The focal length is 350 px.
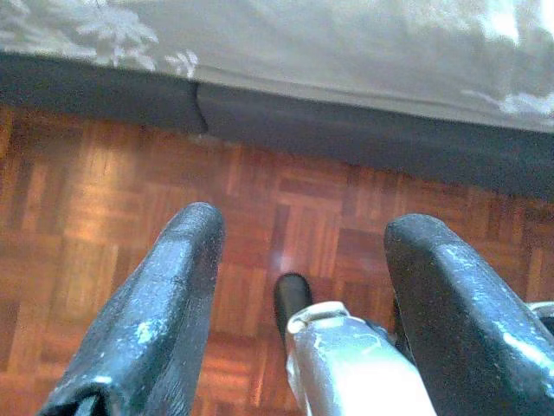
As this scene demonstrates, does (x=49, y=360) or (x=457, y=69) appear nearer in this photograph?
(x=457, y=69)

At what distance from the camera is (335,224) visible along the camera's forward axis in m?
0.698

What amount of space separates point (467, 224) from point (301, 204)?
358 millimetres

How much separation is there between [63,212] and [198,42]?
517mm

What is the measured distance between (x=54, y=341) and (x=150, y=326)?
780 mm

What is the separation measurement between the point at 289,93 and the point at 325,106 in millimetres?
59

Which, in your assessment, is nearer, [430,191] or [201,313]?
[201,313]

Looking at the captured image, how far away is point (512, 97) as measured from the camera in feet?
1.150

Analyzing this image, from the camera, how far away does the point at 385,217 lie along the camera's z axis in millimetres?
704

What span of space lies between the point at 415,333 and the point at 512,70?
334mm

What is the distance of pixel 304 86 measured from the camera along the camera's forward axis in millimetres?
395

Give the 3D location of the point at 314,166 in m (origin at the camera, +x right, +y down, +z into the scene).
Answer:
(0.074, -0.084, 0.706)

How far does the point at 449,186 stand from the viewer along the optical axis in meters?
0.736

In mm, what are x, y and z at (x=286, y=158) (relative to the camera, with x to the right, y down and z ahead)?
(18, -102, 707)

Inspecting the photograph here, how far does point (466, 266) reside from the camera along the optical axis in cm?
6.8

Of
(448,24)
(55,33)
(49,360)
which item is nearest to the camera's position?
(448,24)

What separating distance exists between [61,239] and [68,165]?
0.484 ft

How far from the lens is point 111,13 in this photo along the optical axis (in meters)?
0.322

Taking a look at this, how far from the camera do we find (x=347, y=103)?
0.413 meters

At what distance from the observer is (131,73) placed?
420mm

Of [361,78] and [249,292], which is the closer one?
[361,78]

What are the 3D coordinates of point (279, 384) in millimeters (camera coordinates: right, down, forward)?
(2, 346, 679)

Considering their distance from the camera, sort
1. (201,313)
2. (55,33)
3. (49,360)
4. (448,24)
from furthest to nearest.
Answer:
(49,360), (55,33), (448,24), (201,313)
